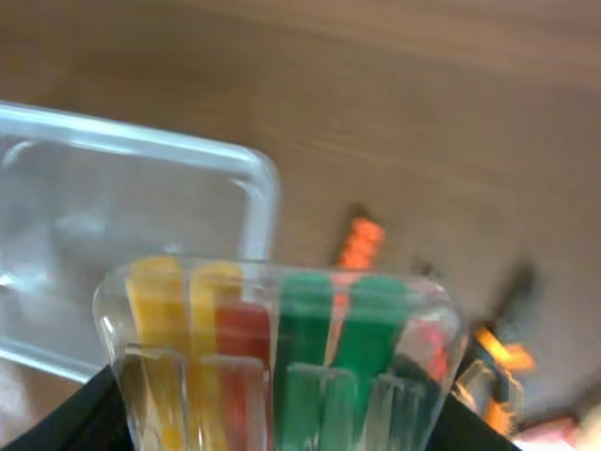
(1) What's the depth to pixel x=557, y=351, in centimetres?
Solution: The depth is 33.8 cm.
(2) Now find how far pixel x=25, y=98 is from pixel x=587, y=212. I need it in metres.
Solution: It comes to 0.520 m.
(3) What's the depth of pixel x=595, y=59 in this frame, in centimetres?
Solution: Looks like 33.0 cm.
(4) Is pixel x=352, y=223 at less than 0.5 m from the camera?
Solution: Yes
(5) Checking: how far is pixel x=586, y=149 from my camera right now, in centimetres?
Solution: I'd estimate 33.2 cm.
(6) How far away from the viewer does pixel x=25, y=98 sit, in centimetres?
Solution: 39.0 cm, roughly.
